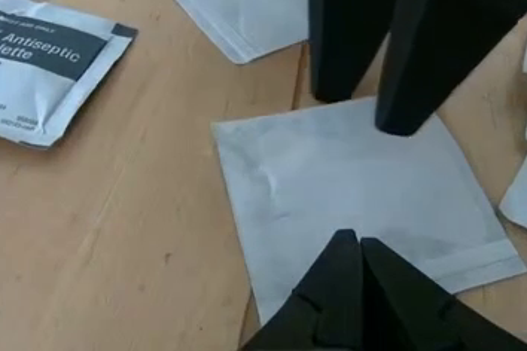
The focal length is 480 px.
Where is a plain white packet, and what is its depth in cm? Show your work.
Position in the image: (323, 176)
Edges: (236, 224), (477, 184)
Apparent span = √((477 − 236)² + (224 − 184)²) = 244 px
Physical span ≈ 6.4 cm
Depth = focal length × physical span ÷ apparent span = 480 × 6.4 ÷ 244 = 12.6 cm
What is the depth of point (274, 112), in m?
0.138
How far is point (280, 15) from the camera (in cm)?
16.4
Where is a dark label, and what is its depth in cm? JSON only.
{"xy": [26, 40], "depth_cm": 13.8}
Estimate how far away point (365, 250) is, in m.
0.097
